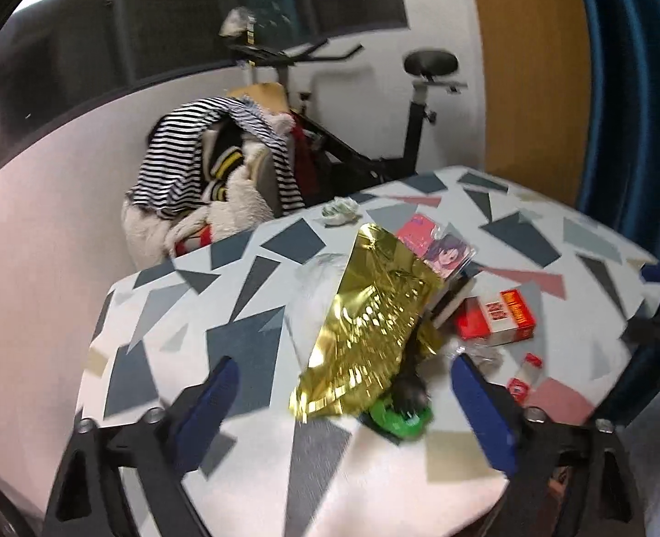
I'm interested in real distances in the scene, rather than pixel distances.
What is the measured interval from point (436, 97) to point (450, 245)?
43.58 inches

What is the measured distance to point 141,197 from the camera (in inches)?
29.24

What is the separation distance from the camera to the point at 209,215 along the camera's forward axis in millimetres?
754

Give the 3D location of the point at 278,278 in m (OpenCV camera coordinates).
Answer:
(-0.078, 0.015, 0.424)

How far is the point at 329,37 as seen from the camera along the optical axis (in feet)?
3.560

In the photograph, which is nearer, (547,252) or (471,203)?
(547,252)

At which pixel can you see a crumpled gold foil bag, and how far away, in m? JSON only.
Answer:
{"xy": [368, 322], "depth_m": 0.174}

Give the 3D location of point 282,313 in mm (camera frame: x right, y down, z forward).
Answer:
(-62, 58, 361)

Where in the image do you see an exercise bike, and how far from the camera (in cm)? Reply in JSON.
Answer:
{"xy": [414, 110], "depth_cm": 89.3}

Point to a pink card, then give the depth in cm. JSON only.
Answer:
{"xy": [437, 244], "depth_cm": 29.0}

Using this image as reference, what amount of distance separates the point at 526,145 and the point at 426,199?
1.165ft

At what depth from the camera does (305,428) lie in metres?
0.231

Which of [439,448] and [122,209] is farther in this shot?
[122,209]

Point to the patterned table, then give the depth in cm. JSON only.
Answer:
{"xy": [235, 303], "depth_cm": 39.6}

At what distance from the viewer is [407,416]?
7.96 inches

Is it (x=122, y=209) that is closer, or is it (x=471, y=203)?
(x=471, y=203)

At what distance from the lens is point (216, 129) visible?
0.715m

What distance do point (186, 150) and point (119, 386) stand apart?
26.62 inches

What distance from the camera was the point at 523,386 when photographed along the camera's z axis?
0.199 meters

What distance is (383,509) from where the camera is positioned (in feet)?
0.520

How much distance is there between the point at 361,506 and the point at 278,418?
11.6cm

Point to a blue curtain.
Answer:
[644, 110]
